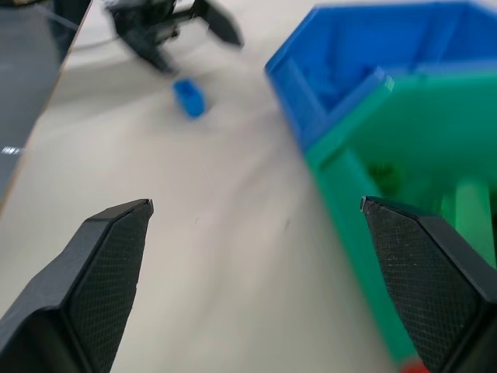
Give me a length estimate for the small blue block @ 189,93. 0.036 metres.
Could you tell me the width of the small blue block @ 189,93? 0.022 metres.
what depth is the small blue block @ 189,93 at 0.269 metres.
